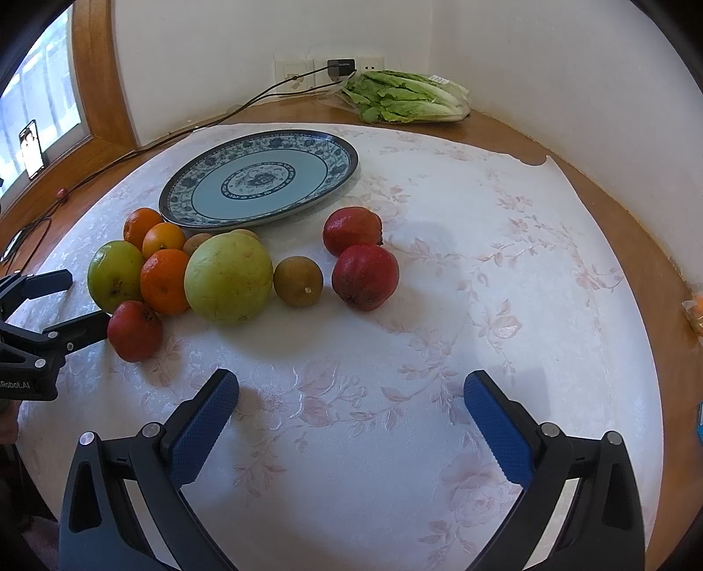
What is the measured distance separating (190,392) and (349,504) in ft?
0.28

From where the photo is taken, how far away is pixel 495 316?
134 millimetres

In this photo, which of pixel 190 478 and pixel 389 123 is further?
pixel 389 123

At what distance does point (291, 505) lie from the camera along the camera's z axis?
8.1 cm

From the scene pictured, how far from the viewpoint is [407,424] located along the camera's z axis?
10.3 cm

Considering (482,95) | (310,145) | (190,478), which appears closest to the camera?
(190,478)

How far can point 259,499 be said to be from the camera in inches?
3.19

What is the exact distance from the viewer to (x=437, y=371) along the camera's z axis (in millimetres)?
117

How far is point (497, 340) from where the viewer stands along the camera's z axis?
0.13 meters

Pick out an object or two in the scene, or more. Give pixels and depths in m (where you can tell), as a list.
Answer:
- phone [31,149]
- brown round fruit [298,281]: 0.126 m
- big green fruit [229,278]: 0.101 m
- smaller green apple [115,276]
- empty blue patterned plate [259,180]: 0.209 m

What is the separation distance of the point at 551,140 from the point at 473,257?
1.519 ft

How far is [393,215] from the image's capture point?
0.18 m

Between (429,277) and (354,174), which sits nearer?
(429,277)

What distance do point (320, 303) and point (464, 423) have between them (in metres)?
0.09

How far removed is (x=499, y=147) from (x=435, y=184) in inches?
8.65

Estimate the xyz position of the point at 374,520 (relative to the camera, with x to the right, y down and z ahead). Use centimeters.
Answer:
(0.9, 8.6, 7.8)

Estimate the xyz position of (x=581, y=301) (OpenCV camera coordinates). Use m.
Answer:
(0.157, 0.003, 0.137)

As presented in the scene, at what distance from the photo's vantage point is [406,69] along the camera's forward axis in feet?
1.68
